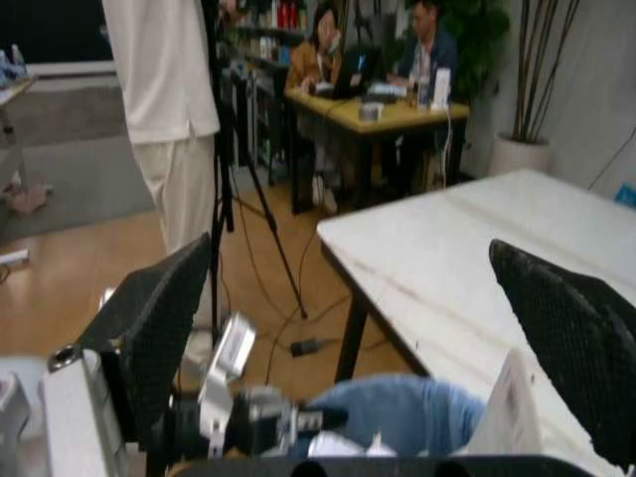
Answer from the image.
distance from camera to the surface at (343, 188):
241 cm
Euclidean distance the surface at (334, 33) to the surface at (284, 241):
119 cm
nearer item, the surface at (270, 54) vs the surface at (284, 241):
The surface at (284, 241)
